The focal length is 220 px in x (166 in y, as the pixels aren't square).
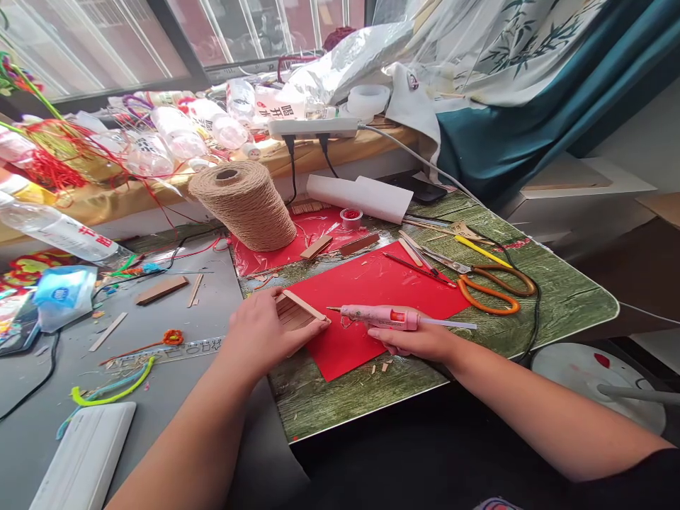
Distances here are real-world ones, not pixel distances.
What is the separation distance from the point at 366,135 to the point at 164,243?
563 millimetres

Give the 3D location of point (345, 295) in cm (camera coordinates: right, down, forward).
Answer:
(1.0, 9.9, 40.7)

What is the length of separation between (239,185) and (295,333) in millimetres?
293

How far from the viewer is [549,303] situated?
1.235 feet

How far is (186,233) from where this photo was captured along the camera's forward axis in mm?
551

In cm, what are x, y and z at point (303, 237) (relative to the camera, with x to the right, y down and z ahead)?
(-8.3, -5.2, 50.8)

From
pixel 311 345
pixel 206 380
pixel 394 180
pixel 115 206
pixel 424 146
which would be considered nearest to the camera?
pixel 206 380

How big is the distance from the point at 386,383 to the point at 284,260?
33.1 centimetres

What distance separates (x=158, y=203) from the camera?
44.4cm

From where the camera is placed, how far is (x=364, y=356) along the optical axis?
1.110 ft

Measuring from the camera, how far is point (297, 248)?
0.485 metres

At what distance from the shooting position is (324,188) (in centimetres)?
49.5

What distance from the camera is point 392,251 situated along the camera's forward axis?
0.460 metres

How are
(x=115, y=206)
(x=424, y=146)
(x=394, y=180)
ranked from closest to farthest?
(x=115, y=206), (x=424, y=146), (x=394, y=180)

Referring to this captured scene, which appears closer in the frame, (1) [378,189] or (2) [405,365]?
(2) [405,365]

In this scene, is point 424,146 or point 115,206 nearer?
point 115,206

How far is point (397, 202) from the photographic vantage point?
1.521 feet

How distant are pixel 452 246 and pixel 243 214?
0.407 m

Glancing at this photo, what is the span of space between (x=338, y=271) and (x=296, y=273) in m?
0.085

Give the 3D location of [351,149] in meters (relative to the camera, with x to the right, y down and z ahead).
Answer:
(0.023, -0.288, 0.471)

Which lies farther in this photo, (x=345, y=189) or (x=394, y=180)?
(x=394, y=180)

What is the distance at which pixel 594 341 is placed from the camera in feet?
2.960

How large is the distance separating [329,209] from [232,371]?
1.503 feet
